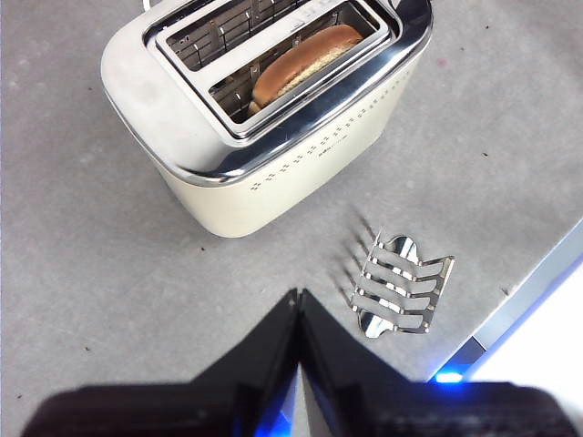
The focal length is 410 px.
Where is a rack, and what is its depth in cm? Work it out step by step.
Pixel: (401, 287)
Endpoints: (375, 338), (417, 246)
Size in the image = sqrt((417 - 375)^2 + (338 - 246)^2) = 101 px
True size: about 11.2 cm
Depth = focal length * true size / size in the image = 410 * 11.2 / 101 = 45.5 cm
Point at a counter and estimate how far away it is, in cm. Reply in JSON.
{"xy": [108, 274], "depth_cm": 43.6}
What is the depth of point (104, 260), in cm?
44.0
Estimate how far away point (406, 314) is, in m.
0.438
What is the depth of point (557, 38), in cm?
55.6
